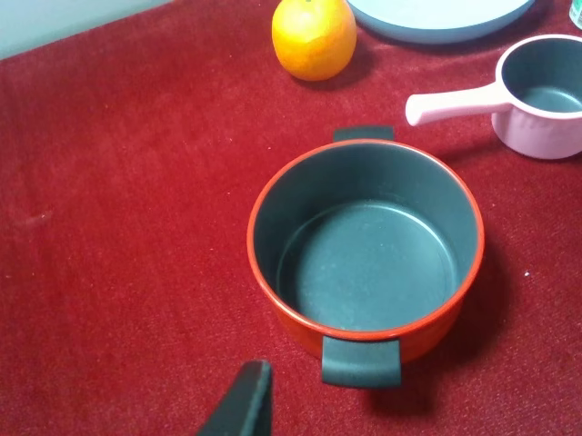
The spot at (398, 274) has a depth from the camera of 0.311 metres.
The z-distance from the camera to the spot at (434, 147) is 0.374 metres.
Between the spot at (398, 274) and the spot at (221, 256), the distance is 0.111 metres.
Depth-wise, of the spot at (117, 282) and the spot at (31, 29), the nearer is the spot at (117, 282).
The actual distance between the spot at (432, 136) and the spot at (39, 325) is close to 0.279 metres.
